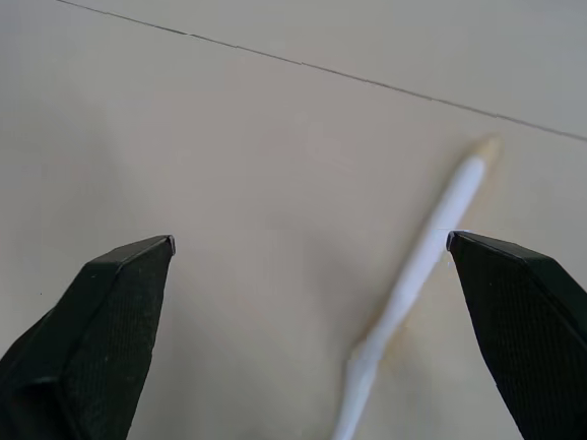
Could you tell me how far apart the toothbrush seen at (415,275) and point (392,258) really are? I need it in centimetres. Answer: Roughly 2.0 cm
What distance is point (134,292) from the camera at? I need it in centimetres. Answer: Roughly 7.7 cm
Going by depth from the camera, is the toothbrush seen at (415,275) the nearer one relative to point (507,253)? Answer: No
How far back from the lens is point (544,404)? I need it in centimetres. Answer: Roughly 6.5 cm
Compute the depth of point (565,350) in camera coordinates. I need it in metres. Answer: Roughly 0.061 m
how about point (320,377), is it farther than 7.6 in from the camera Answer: No
